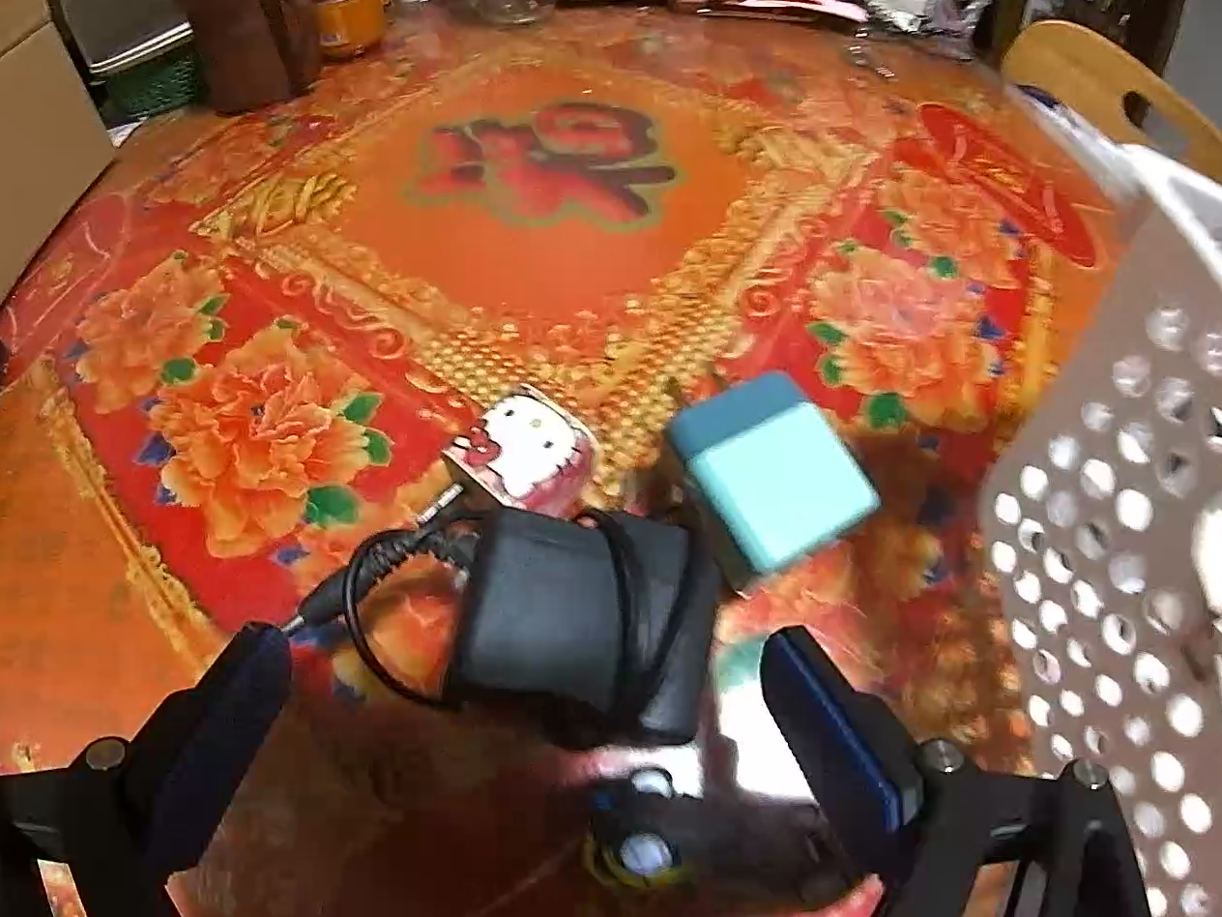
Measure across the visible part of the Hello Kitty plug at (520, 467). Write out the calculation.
Actual span ≈ 2.9 cm
Opposite edges: (495, 498), (567, 412)
Span in the image = √((567 − 495)² + (498 − 412)²) = 112 px
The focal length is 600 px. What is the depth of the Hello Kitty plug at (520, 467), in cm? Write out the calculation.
Distance = focal length × actual span / span in the image = 600 × 2.9 / 112 = 15.5 cm
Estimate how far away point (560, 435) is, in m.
0.147
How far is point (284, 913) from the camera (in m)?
0.118
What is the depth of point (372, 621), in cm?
16.1
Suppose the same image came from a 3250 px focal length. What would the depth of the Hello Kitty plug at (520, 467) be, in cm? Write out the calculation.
Distance = focal length × actual span / span in the image = 3250 × 2.9 / 112 = 84.2 cm
